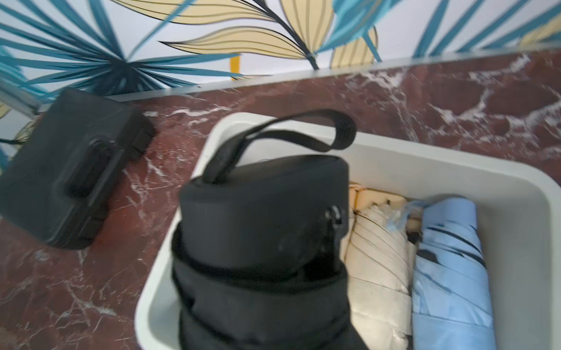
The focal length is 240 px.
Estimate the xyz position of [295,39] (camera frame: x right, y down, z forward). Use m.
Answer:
(0.020, -0.175, 0.348)

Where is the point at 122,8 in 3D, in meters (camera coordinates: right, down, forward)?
(-0.209, -0.205, 0.330)

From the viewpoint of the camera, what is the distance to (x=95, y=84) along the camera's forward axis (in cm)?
45.4

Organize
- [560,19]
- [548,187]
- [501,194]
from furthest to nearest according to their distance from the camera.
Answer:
[560,19] > [501,194] > [548,187]

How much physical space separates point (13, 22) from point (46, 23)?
0.048m

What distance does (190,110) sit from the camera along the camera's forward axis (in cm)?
40.5

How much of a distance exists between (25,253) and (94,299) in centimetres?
14.1

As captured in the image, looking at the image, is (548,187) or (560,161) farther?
(560,161)

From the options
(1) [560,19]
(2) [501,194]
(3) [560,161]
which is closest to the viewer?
(2) [501,194]

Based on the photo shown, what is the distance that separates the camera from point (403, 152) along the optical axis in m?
0.206

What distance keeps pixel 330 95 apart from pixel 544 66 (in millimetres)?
319

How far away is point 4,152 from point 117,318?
0.463 m

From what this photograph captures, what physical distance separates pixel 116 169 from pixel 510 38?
1.959ft

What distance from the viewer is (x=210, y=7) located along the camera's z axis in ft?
1.073

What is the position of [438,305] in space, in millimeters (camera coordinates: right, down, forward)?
(125, 97, 189)

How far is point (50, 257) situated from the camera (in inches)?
14.03

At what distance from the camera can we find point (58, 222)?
0.324 meters

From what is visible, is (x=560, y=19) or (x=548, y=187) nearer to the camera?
(x=548, y=187)

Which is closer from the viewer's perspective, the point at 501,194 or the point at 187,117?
the point at 501,194

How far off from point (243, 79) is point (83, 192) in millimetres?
285

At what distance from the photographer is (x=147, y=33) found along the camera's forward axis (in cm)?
36.1

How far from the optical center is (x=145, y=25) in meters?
0.349

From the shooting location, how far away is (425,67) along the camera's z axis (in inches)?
13.55
